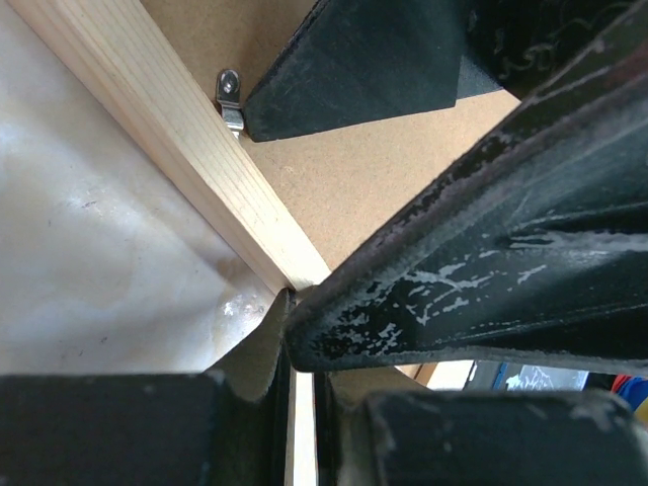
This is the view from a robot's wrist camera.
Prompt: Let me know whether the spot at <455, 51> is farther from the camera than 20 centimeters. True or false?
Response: false

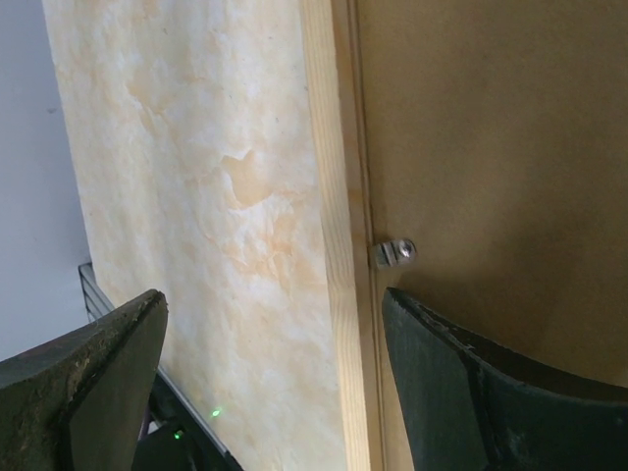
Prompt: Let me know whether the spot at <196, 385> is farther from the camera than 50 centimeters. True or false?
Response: false

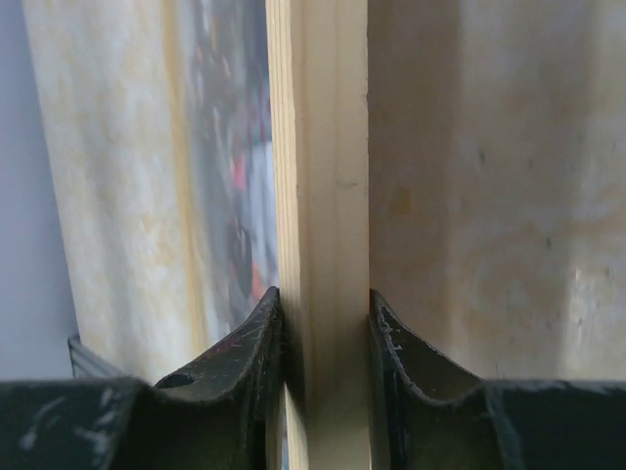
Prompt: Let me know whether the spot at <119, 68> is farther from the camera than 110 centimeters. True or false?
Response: false

